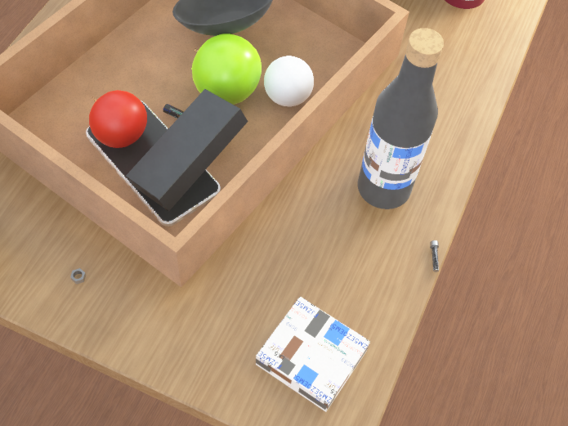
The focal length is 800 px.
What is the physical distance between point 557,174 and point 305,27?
85.9 centimetres

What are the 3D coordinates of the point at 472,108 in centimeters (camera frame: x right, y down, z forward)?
(22.3, -12.4, 94.2)

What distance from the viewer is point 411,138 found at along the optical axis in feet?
2.473

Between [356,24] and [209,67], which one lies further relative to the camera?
[356,24]

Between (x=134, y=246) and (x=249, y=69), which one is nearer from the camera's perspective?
(x=134, y=246)

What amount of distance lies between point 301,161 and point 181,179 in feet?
0.488

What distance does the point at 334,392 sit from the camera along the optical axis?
2.404ft

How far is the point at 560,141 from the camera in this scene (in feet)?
5.530

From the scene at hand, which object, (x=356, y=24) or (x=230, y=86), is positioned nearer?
(x=230, y=86)

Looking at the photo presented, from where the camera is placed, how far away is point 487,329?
57.46 inches

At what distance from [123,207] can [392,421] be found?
30.61 inches

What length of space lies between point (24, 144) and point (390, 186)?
37.1cm

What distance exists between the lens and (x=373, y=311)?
2.636 feet

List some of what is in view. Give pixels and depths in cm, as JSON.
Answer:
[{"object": "box", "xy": [312, 353], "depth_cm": 75.1}, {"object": "bowl", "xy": [225, 6], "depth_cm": 95.7}, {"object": "ball", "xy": [288, 81], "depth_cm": 88.1}]

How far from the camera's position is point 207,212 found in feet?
2.513

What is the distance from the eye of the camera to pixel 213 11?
954 mm

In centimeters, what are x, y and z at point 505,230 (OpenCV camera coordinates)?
(43.6, 3.5, 156.7)

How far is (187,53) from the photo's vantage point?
0.959m
